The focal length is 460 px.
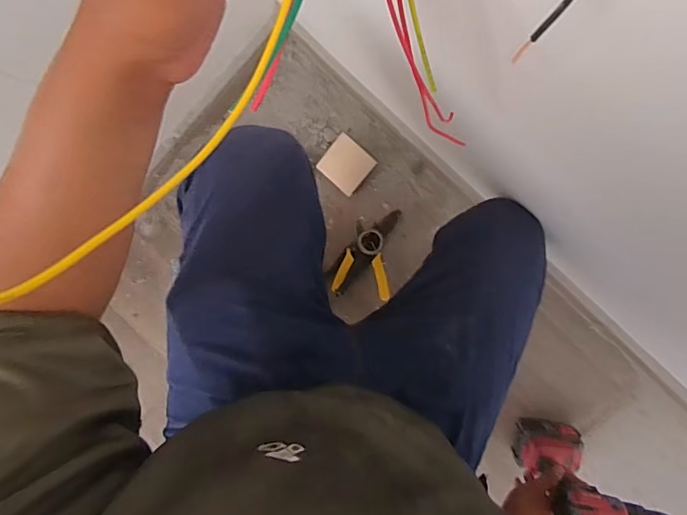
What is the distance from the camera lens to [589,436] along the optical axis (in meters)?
0.81

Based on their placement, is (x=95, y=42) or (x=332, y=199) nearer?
(x=95, y=42)

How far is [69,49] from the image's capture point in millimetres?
224

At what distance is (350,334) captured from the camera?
1.790 feet

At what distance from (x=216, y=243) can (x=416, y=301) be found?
0.862 feet

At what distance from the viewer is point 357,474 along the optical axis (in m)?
0.31

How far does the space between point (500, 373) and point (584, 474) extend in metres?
0.44

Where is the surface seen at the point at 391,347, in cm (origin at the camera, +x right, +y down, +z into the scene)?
(6.0, 11.2, 56.8)

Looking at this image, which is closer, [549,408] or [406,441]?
[406,441]

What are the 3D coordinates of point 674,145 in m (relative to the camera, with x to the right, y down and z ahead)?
(0.391, -0.133, 0.521)

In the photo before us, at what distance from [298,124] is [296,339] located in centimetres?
50.7

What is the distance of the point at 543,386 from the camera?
33.35 inches

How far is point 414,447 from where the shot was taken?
0.39 m

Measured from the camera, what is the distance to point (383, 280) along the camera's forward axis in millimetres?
843

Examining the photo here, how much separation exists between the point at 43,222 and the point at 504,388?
500mm

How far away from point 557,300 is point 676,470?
0.35 meters

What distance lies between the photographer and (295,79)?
0.87 metres

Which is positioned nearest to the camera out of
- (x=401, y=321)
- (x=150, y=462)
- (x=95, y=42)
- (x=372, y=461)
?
(x=95, y=42)

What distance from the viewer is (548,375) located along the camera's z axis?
845 mm

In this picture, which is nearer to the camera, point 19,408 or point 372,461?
point 19,408

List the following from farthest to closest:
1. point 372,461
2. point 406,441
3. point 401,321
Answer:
point 401,321, point 406,441, point 372,461

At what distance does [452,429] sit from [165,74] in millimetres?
447

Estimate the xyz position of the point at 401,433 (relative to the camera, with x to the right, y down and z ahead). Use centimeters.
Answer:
(5.1, 15.3, 39.8)
